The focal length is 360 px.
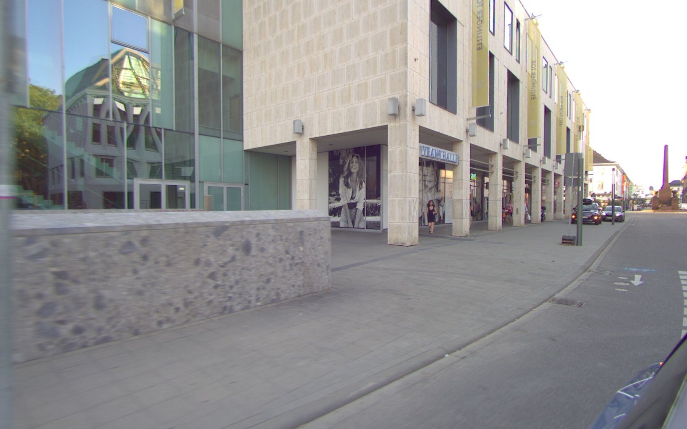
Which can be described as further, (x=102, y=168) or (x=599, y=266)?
(x=102, y=168)

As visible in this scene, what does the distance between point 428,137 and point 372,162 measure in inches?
115

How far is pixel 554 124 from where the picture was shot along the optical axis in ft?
102

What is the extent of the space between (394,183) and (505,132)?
11306mm

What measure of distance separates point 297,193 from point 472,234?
8249mm

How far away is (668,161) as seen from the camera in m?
64.8

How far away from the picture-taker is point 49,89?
8.38ft

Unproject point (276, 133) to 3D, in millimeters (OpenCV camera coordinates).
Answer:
(-3175, -3681, 17108)

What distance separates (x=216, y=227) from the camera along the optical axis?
4851mm

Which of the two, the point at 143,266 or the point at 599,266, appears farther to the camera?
the point at 599,266

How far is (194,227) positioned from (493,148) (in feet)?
60.3

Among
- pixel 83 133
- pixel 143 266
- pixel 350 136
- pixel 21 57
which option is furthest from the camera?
pixel 83 133

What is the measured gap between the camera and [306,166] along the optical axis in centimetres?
1583

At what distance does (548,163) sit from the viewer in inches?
1163

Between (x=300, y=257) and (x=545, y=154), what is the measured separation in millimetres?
27659

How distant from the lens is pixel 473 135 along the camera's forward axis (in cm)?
1707

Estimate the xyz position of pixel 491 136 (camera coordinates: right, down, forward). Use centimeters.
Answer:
(777, -395, 1902)

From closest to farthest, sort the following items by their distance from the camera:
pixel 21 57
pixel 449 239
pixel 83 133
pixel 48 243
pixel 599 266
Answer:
1. pixel 21 57
2. pixel 48 243
3. pixel 599 266
4. pixel 449 239
5. pixel 83 133

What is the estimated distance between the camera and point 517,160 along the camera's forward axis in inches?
953

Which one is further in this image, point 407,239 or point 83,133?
point 83,133

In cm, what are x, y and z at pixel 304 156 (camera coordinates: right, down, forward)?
(-171, -247, 1593)

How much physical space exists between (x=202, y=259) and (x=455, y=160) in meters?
13.4

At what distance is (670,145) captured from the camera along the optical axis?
2544 inches
